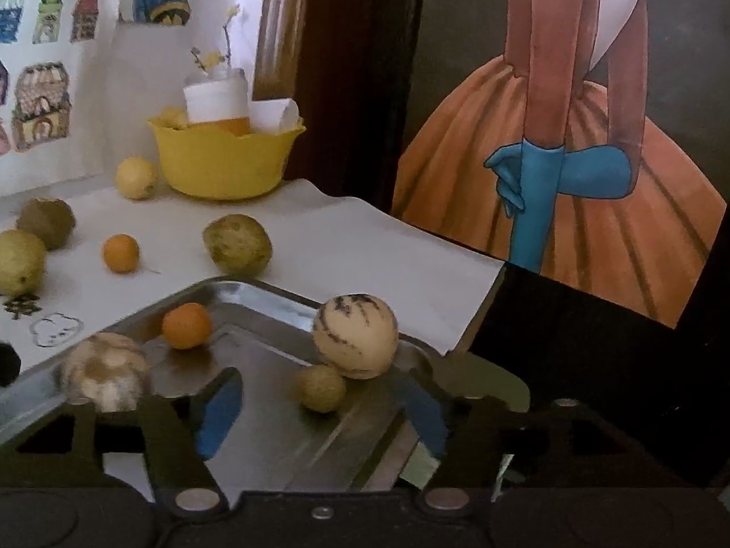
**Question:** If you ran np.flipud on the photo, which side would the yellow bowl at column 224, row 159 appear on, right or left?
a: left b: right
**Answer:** a

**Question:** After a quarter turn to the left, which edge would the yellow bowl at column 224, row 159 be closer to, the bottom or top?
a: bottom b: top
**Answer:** a

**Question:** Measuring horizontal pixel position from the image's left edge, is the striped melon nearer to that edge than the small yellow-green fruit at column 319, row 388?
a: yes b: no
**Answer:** a

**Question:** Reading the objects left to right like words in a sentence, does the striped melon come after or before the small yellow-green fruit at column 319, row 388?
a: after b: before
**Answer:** b

